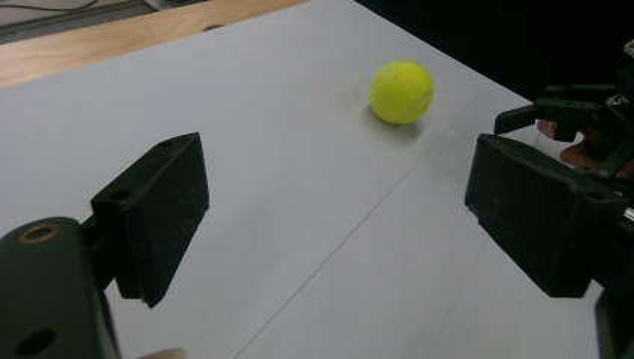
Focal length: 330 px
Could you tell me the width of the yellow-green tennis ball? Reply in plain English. It measures about 2.5 inches.
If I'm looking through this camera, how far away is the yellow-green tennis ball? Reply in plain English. 12.6 inches.
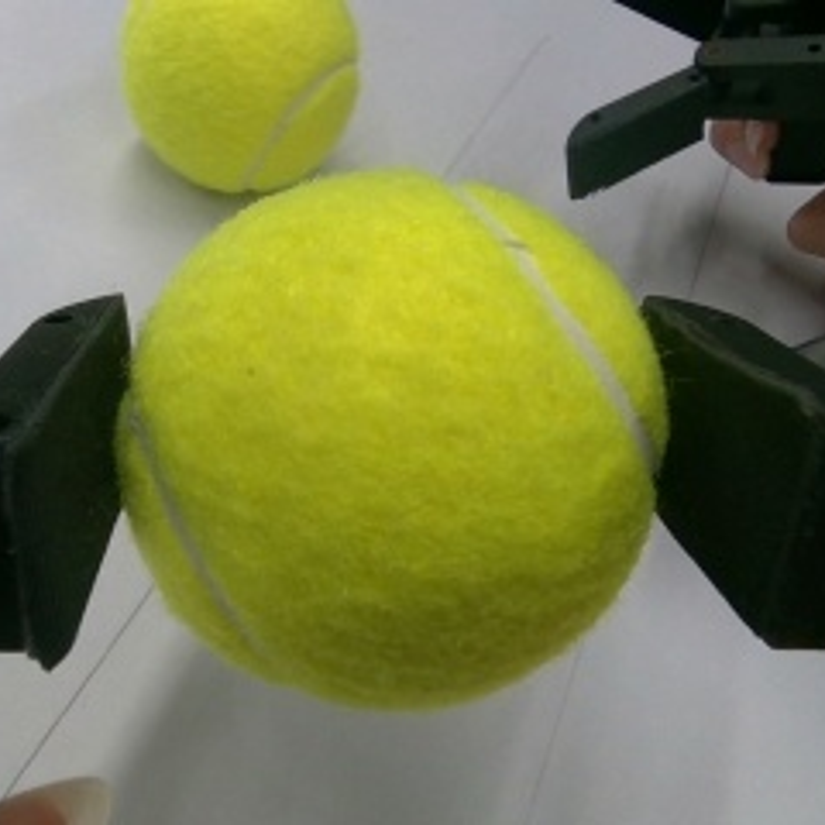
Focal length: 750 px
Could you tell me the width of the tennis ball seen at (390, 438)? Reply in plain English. It measures about 2.4 inches.
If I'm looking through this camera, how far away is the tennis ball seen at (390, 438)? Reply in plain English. 2.9 inches.
